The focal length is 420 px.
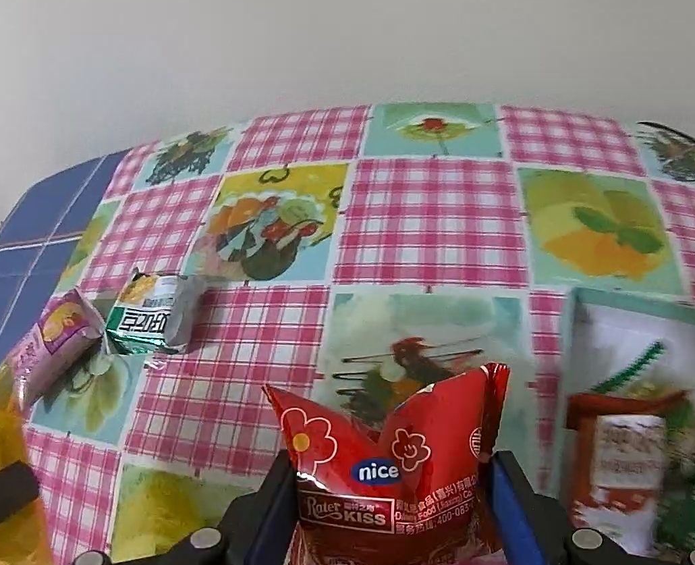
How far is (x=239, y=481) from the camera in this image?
202 mm

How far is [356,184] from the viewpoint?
1.040ft

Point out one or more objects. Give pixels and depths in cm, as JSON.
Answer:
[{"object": "checked tablecloth", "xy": [431, 225], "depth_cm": 27.9}, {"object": "snack box", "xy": [579, 306], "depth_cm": 20.8}, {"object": "red Rater Kiss snack bag", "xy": [394, 481], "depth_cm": 8.6}]

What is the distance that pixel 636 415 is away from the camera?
0.138 m

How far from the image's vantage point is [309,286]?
270mm

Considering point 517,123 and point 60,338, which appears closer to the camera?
point 60,338

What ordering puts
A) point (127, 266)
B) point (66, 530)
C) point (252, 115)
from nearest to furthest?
point (66, 530), point (127, 266), point (252, 115)

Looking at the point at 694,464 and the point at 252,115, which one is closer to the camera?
the point at 694,464

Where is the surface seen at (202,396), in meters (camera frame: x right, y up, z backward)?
(-0.090, -0.067, -0.238)

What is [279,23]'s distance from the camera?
344 millimetres

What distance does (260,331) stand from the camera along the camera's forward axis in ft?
0.845

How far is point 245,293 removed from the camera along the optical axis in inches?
10.94

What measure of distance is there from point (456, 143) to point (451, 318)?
169 mm

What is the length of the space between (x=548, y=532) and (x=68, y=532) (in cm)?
29.0

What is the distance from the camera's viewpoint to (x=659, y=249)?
23.4 cm

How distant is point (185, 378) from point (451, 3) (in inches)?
14.53

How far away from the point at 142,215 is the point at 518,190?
33.2cm

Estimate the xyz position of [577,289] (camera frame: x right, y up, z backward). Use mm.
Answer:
(125, -1, -202)
